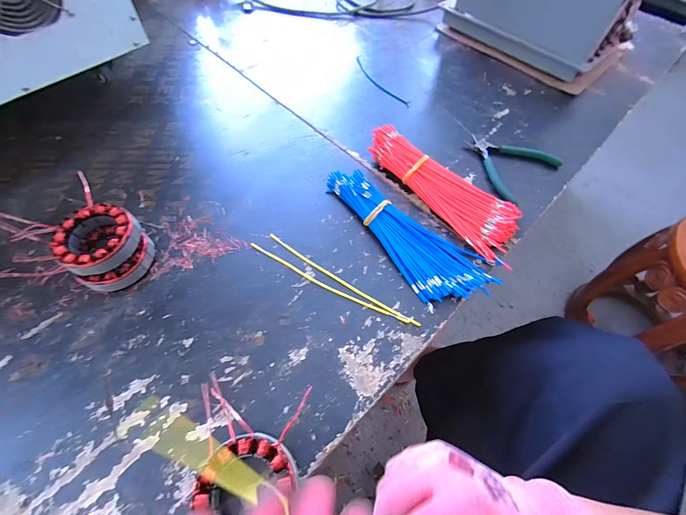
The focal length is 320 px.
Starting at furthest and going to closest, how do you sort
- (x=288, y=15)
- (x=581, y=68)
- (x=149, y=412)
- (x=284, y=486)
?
1. (x=288, y=15)
2. (x=581, y=68)
3. (x=149, y=412)
4. (x=284, y=486)

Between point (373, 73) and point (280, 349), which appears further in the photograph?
point (373, 73)

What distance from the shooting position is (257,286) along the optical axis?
0.407 m

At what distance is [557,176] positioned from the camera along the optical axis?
0.525 m

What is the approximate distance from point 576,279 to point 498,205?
832 millimetres

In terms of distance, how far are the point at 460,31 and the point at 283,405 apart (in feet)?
2.752

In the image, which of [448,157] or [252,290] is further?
[448,157]

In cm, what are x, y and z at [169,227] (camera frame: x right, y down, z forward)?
(-24.3, -4.2, 44.9)

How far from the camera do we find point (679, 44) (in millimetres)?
720

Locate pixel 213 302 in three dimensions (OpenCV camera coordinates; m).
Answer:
(-0.160, 0.056, 0.395)

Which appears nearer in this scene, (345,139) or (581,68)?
(345,139)

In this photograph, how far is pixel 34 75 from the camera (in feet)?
1.578

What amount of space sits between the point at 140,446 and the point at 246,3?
91.6 centimetres

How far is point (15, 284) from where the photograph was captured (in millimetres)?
402

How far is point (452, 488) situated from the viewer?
0.180 m

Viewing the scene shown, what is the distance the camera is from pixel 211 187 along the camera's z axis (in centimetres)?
49.1

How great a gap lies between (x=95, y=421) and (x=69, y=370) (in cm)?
6.7

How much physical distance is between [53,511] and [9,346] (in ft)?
0.614

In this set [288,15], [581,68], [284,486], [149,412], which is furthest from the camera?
[288,15]

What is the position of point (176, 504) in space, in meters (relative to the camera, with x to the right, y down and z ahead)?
(-0.151, 0.224, 0.291)

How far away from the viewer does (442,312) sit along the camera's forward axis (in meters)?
0.392

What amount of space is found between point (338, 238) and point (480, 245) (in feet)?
0.633

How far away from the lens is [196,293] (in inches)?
15.74
